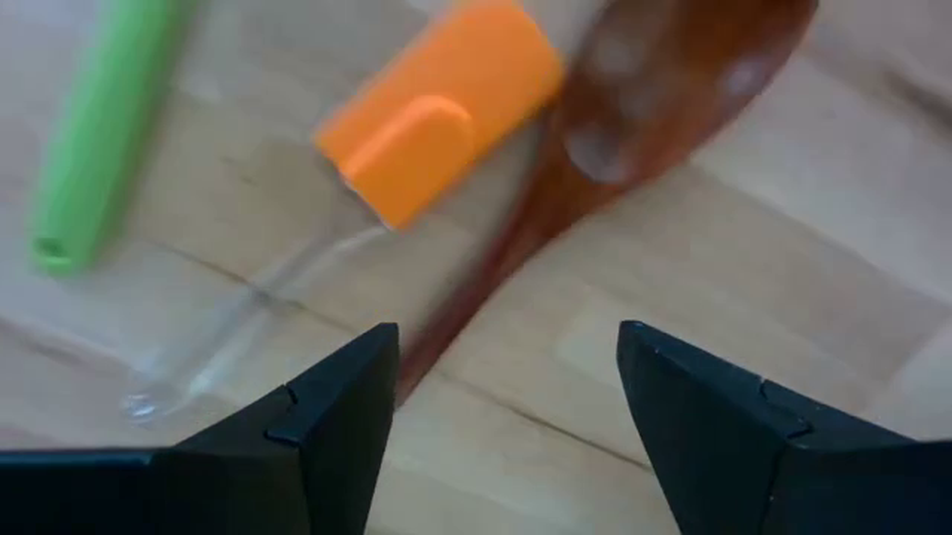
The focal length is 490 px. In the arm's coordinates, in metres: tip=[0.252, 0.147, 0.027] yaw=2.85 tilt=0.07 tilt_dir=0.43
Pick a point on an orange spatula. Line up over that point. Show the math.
Orange spatula: pixel (439, 112)
Spot straight below the gripper: (516, 281)
Gap right in the picture: about -0.021 m
Gap up in the picture: about 0.048 m
Picture right, in the arm's axes = (cos(yaw), sin(yaw)) = (cos(2.85), sin(2.85)) = (-0.958, 0.287)
Picture up, in the arm's axes = (-sin(yaw), cos(yaw)) = (-0.287, -0.958)
Move = gap right * picture right + gap up * picture up = -0.021 * (-0.958, 0.287) + 0.048 * (-0.287, -0.958) = (0.006, -0.052) m
Goal = tip + move = (0.252, 0.147) + (0.006, -0.052) = (0.258, 0.095) m
Distance to move = sqrt(0.006^2 + (-0.052)^2) = 0.052 m
Lined up before moving (within 0.02 m)? 0.052 >= 0.02, so no
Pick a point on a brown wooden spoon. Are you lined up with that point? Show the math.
Brown wooden spoon: pixel (655, 89)
Spot straight below the gripper: (516, 281)
Gap right in the picture: about 0.030 m
Gap up in the picture: about 0.053 m
Picture right, in the arm's axes = (cos(yaw), sin(yaw)) = (cos(2.85), sin(2.85)) = (-0.958, 0.287)
Picture up, in the arm's axes = (-sin(yaw), cos(yaw)) = (-0.287, -0.958)
Move = gap right * picture right + gap up * picture up = 0.030 * (-0.958, 0.287) + 0.053 * (-0.287, -0.958) = (-0.044, -0.042) m
Goal = tip + move = (0.252, 0.147) + (-0.044, -0.042) = (0.208, 0.105) m
Distance to move = sqrt((-0.044)^2 + (-0.042)^2) = 0.061 m
Lined up (within 0.02 m)? 0.061 >= 0.02, so no
